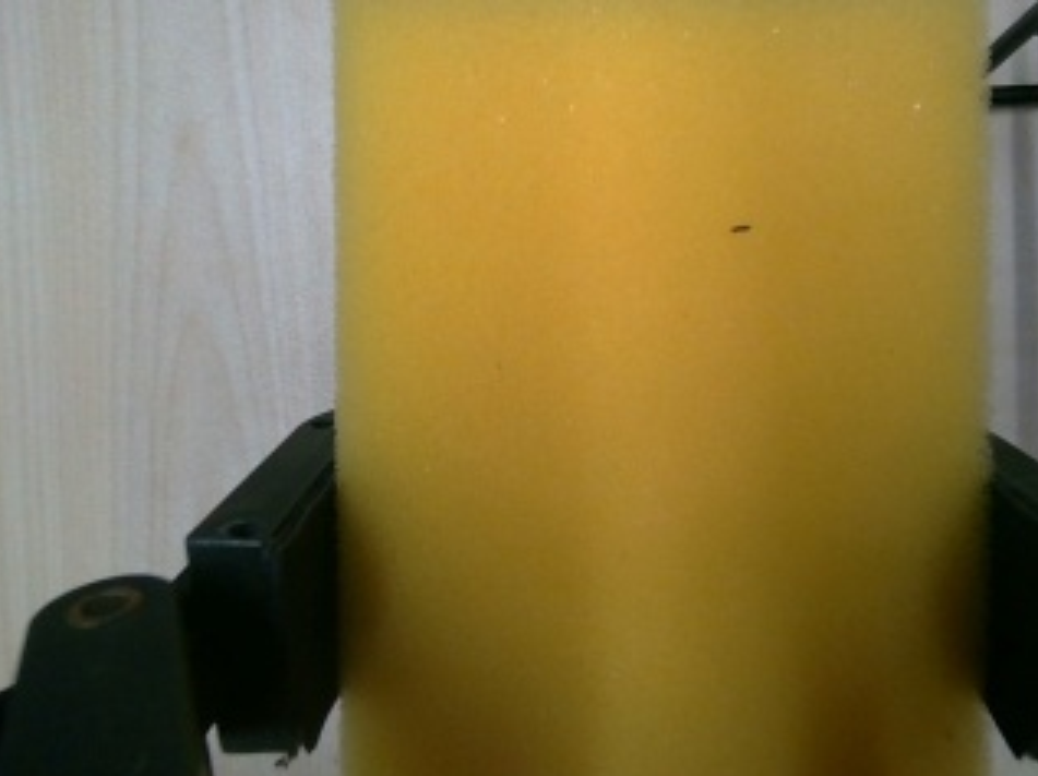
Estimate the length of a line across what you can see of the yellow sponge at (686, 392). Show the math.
Physical size ≈ 6.2 cm
Endpoints: (338, 392), (983, 392)
Size in the image = 983 - 338 = 645 px
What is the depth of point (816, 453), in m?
0.06
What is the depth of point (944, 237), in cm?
6.2
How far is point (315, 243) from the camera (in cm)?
16.3
